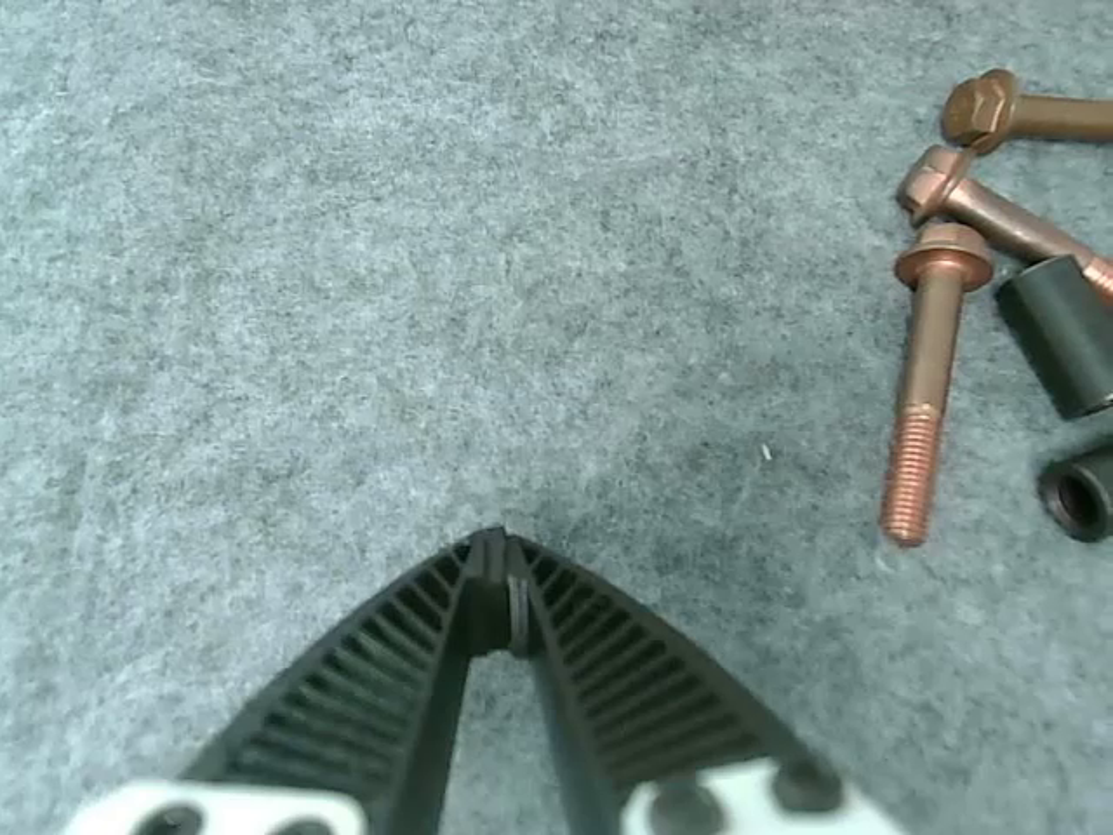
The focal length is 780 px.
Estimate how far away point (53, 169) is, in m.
0.199
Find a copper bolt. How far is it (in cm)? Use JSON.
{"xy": [948, 261], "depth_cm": 18.1}
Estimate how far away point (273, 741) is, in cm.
8.3
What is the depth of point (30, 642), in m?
0.158
